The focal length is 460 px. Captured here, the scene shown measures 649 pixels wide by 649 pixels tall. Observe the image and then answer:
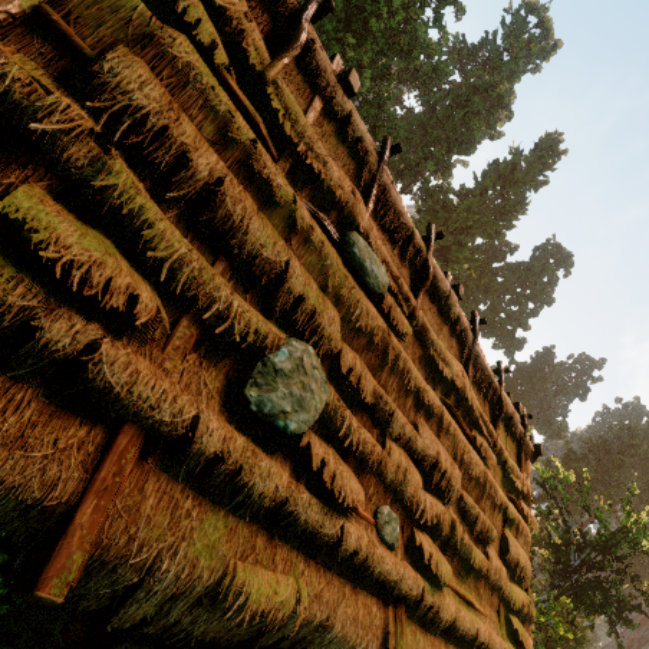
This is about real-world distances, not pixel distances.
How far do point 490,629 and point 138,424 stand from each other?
7.18 metres

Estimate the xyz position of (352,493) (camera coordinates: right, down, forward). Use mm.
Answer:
(297, 1738, 4547)

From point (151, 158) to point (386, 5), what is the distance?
31773 millimetres

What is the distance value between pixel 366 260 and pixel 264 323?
210cm

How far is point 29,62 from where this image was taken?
3.34 meters

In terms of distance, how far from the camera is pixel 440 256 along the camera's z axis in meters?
46.8

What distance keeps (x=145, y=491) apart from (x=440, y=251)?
150 ft

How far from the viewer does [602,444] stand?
52975 millimetres

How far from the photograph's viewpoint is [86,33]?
372 cm

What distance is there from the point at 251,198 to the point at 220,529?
3.00 metres

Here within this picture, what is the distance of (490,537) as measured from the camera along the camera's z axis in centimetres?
790

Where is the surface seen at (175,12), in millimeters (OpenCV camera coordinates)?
(-1291, -2741, 4498)

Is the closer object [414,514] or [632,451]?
[414,514]

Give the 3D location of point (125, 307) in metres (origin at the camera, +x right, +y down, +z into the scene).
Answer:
(-1.37, -0.10, 3.34)

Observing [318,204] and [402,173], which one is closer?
[318,204]

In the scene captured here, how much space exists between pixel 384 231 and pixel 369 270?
1.38 meters

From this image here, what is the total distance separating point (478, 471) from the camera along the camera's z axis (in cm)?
788

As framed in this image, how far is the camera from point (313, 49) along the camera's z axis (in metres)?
6.00

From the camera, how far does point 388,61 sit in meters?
37.8

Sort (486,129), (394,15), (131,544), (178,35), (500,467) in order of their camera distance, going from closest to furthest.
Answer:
(131,544)
(178,35)
(500,467)
(394,15)
(486,129)

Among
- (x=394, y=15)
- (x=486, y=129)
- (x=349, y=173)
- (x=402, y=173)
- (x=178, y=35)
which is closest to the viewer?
(x=178, y=35)

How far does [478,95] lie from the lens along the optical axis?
42662mm

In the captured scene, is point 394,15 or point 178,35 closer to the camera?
point 178,35
